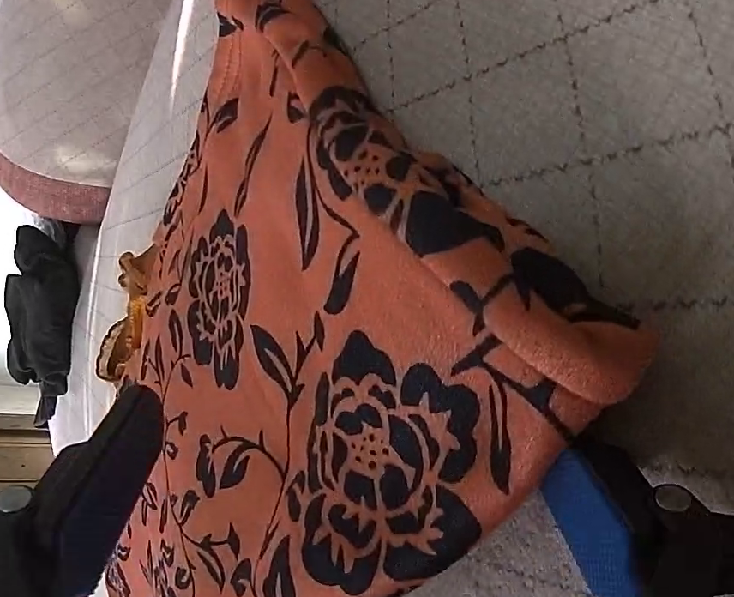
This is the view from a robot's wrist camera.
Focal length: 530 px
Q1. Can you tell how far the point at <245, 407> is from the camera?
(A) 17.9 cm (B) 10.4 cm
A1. A

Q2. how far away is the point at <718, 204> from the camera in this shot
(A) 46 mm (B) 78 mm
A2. B

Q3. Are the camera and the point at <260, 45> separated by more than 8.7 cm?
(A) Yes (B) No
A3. A

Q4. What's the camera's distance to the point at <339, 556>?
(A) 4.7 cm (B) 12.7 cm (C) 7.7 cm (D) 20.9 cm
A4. B

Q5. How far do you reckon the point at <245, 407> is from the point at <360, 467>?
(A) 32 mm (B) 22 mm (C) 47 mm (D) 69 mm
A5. D

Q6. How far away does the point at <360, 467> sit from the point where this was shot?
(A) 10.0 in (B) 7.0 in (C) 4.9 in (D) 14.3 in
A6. C

